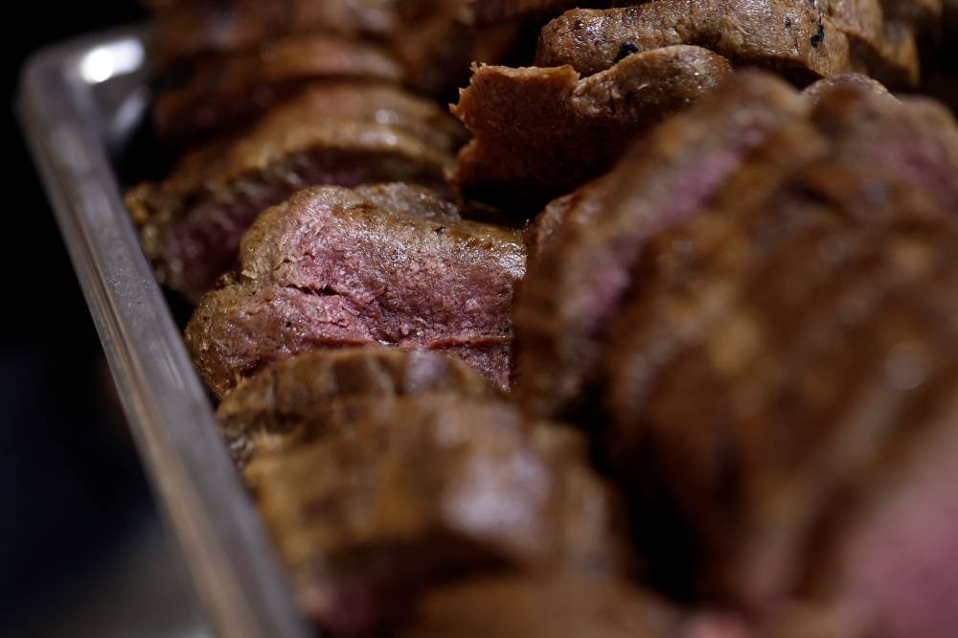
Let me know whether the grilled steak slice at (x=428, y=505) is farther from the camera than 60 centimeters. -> no
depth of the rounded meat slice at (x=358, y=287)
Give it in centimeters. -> 33.2 centimeters
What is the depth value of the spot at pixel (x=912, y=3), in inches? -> 14.7 inches
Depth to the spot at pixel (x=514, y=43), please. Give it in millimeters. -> 354 millimeters
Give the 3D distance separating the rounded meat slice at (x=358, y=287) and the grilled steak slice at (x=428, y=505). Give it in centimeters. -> 9.3 centimeters
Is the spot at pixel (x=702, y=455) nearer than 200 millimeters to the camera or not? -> no
